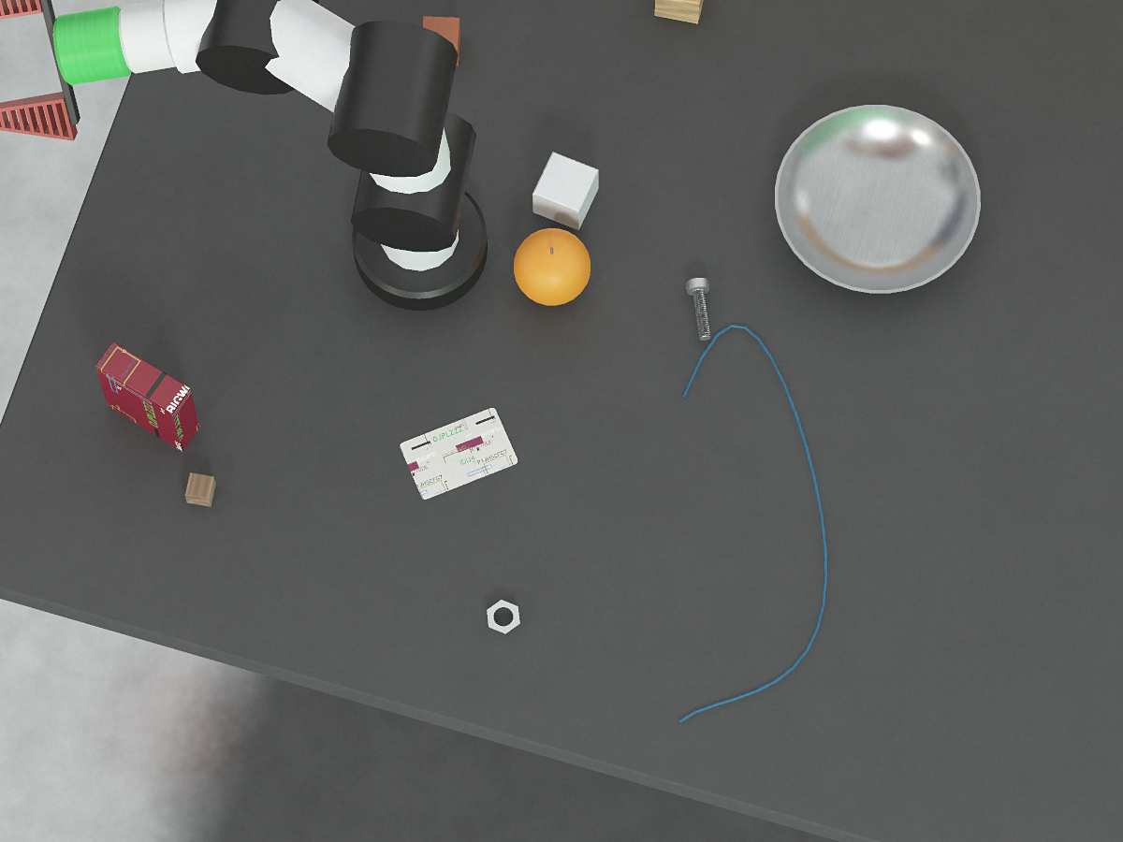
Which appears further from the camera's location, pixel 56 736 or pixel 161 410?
pixel 56 736

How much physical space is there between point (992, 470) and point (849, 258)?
221 millimetres

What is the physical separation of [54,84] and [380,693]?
1.21 meters

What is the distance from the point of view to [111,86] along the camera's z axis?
4.28 m

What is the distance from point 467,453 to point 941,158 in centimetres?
47.9

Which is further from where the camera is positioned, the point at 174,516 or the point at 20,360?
the point at 20,360

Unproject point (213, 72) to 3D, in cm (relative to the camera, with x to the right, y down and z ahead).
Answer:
(-27.7, -27.8, 322.3)

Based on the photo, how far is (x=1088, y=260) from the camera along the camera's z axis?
3424 mm

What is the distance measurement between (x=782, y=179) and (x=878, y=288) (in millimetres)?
127

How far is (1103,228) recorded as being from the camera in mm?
3434

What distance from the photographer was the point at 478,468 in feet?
11.02

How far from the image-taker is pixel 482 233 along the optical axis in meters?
3.40

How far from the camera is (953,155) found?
135.10 inches

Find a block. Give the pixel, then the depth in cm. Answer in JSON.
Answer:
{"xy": [565, 191], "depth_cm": 340.3}

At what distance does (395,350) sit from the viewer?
133.80 inches

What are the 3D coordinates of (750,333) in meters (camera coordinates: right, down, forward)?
(0.159, -0.074, 3.400)

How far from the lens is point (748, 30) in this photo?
3501mm

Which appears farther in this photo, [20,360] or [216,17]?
[20,360]
